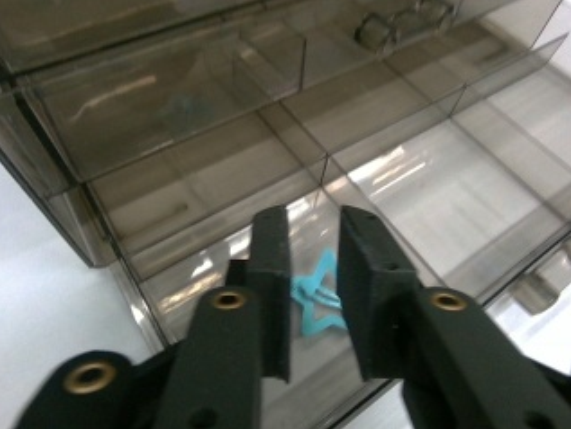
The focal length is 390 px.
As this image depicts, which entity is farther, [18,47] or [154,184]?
[154,184]

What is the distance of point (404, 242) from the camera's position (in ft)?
0.47

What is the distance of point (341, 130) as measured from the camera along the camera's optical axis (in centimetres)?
17.2

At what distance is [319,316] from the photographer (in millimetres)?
125

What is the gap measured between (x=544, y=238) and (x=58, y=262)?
178 millimetres

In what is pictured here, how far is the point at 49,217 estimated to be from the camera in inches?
4.03

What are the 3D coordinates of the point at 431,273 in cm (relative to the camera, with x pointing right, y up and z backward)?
(5.2, -2.1, -13.9)

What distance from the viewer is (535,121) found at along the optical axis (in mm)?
182

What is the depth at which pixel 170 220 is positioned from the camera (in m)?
0.14

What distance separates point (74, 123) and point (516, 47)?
0.22 m

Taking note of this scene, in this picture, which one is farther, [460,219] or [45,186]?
[460,219]

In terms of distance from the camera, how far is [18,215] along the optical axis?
0.468 ft

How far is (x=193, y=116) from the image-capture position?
110 mm

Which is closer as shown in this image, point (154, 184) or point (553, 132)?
point (154, 184)

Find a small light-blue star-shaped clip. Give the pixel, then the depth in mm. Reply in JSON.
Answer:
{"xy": [316, 301], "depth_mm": 127}

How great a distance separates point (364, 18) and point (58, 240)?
12.8 centimetres

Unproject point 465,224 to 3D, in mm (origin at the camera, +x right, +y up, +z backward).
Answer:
(69, -4, -150)

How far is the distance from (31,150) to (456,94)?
0.18 m
